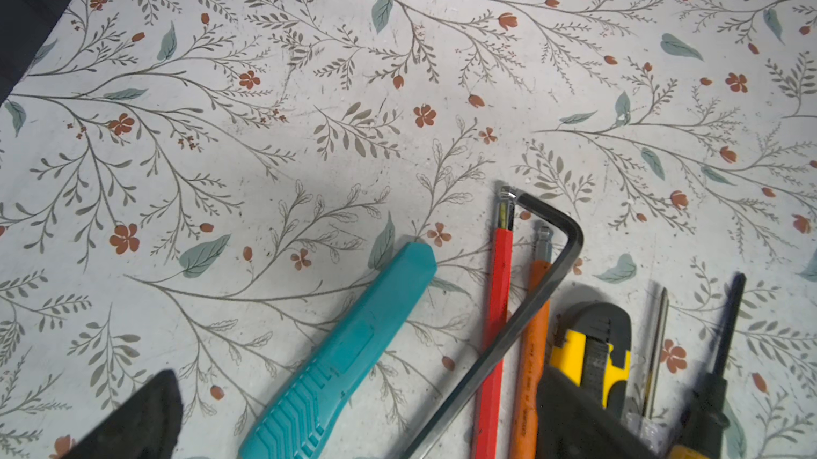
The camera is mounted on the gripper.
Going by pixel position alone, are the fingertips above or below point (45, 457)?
above
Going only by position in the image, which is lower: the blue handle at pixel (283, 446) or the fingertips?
the blue handle at pixel (283, 446)
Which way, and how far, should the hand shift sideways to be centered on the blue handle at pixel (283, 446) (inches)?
1.4in left
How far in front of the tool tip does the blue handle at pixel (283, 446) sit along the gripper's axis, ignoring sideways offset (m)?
roughly 0.046m
